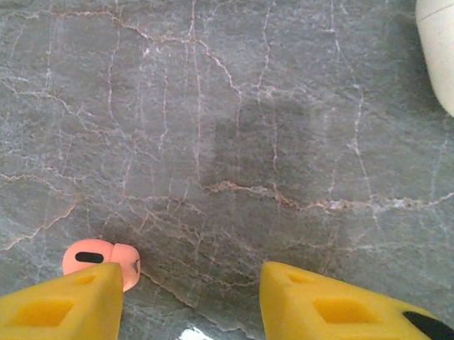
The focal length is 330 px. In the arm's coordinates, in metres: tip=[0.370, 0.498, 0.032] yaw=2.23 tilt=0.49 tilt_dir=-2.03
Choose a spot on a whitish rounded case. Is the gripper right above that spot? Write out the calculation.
Whitish rounded case: at (439, 31)
Spot straight below the gripper: (195, 268)
Offset right in the picture ≈ 0.058 m
Offset up in the picture ≈ 0.063 m
Picture right, in the arm's axes = (cos(yaw), sin(yaw)) = (cos(2.23), sin(2.23)) = (-0.612, 0.790)
Picture up, in the arm's axes = (-sin(yaw), cos(yaw)) = (-0.790, -0.612)
Move = offset right × picture right + offset up × picture up = 0.058 × (-0.612, 0.790) + 0.063 × (-0.790, -0.612) = (-0.085, 0.007) m
Goal = tip + move = (0.370, 0.498) + (-0.085, 0.007) = (0.285, 0.505) m
Distance to move = √((-0.085)² + 0.007²) = 0.085 m
Lined up (within 0.02 m)? 0.085 ≥ 0.02, so no
